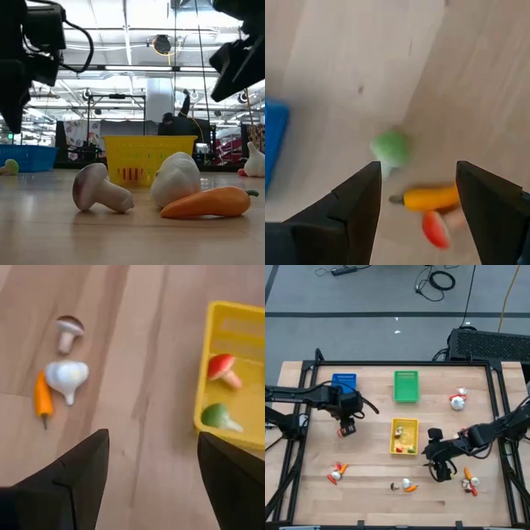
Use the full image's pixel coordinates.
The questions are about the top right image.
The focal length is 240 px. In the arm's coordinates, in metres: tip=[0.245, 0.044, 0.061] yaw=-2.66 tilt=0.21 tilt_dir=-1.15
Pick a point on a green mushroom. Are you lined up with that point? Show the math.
Green mushroom: at (389, 147)
Spot straight below the gripper: (410, 149)
Offset right in the image ≈ -0.015 m
Offset up in the image ≈ 0.004 m
Image right, in the arm's axes = (cos(yaw), sin(yaw)) = (cos(-2.66), sin(-2.66)) = (-0.886, -0.463)
Image up, in the arm's axes = (-sin(yaw), cos(yaw)) = (0.463, -0.886)
Move = offset right × image right + offset up × image up = -0.015 × (-0.886, -0.463) + 0.004 × (0.463, -0.886) = (0.015, 0.003) m
Goal = tip + move = (0.245, 0.044) + (0.015, 0.003) = (0.260, 0.047) m
Length of the move = √(0.015² + 0.003²) = 0.015 m
Lined up (within 0.02 m)? 0.015 < 0.02, so yes
